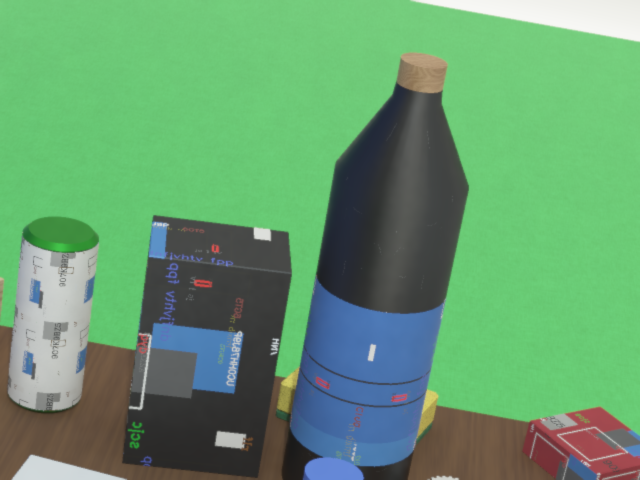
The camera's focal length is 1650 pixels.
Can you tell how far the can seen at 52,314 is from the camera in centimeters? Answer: 114.2 centimeters
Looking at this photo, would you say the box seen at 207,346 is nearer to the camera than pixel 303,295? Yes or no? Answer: Yes
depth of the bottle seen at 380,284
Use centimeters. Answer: 105.1 centimeters
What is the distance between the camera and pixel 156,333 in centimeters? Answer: 109.5 centimeters
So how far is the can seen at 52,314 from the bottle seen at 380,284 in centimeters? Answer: 24.2 centimeters
